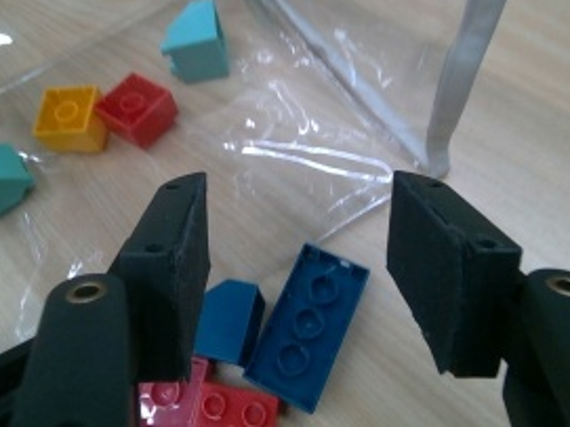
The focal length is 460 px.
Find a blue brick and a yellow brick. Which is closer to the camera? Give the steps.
Blue brick: pixel (308, 327), depth ≈ 19.5 cm
Yellow brick: pixel (70, 118), depth ≈ 24.7 cm
Compare the depths: 19.5 < 24.7
Closer: blue brick
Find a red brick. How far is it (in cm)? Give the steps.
Location: (135, 108)
Endpoints: (106, 92), (171, 128)
Size in pixels = √((171 − 106)² + (128 − 92)²) = 74 px
True size ≈ 4.0 cm
Distance from the camera = focal length × true size / size in pixels = 460 × 4.0 / 74 = 24.9 cm
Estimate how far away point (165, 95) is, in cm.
24.5
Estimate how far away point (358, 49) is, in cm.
27.3
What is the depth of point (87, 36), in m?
0.305
